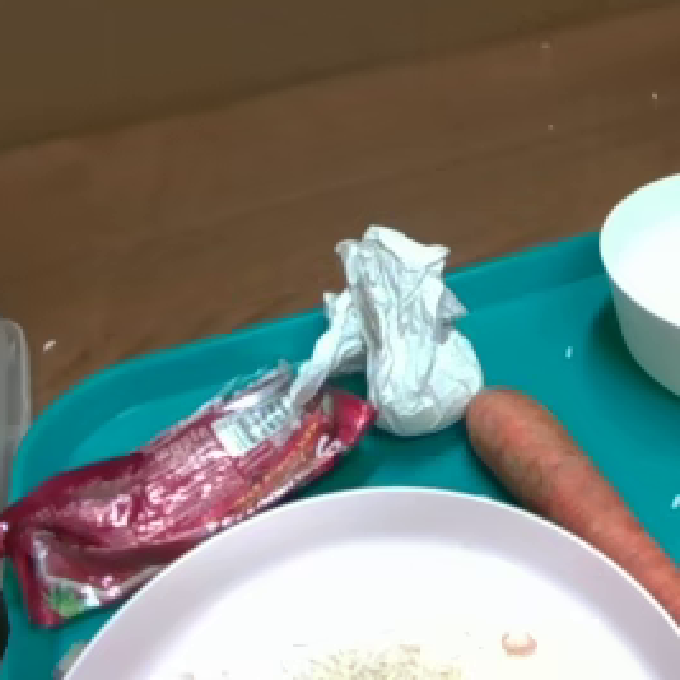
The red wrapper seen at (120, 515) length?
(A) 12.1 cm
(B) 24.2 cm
A
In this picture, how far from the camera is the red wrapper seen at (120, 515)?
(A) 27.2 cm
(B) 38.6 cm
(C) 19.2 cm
A
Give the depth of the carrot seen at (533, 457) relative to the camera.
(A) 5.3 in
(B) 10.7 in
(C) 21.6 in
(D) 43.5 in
B
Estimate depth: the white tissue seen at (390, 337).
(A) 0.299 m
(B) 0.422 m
A
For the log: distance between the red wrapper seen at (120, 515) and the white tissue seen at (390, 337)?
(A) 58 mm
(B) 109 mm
B
